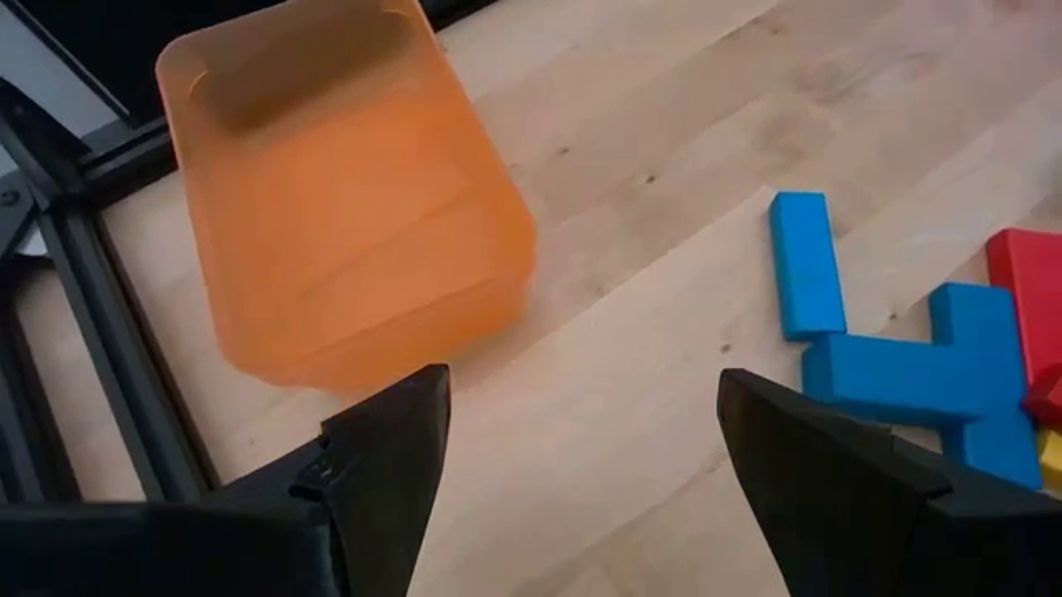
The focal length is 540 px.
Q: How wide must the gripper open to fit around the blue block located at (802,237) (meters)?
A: 0.028
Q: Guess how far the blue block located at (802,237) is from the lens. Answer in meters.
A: 0.265
